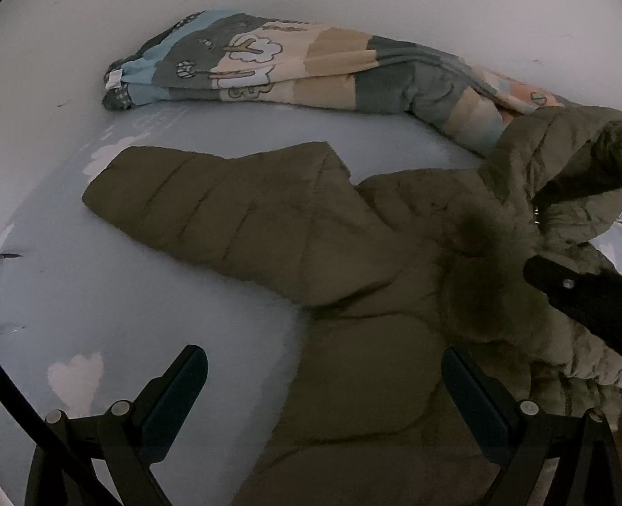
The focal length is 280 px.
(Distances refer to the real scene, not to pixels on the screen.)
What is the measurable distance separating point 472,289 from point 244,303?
208 mm

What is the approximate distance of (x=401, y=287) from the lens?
8.65 inches

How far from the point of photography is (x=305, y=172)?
26.5 centimetres

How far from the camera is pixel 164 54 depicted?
1.439ft

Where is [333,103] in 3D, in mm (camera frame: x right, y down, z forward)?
(37, -266, 448)

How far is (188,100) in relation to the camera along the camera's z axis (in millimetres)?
503

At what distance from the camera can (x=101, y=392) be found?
185 millimetres

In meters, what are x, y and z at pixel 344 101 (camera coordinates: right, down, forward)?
(0.055, -0.268, 0.442)

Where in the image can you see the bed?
(55, 309)

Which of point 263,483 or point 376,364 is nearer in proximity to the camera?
point 263,483

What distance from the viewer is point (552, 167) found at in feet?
0.81

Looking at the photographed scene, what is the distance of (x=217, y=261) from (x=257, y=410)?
0.13 metres

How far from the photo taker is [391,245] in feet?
0.81

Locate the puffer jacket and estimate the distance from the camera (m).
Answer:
(386, 309), 0.208 m

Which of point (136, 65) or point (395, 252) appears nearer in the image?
point (395, 252)

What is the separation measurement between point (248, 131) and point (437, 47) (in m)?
0.69

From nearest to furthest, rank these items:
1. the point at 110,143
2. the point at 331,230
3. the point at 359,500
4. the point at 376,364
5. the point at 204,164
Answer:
the point at 359,500 → the point at 376,364 → the point at 331,230 → the point at 204,164 → the point at 110,143

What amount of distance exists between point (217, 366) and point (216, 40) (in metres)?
0.62

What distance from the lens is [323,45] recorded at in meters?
0.45
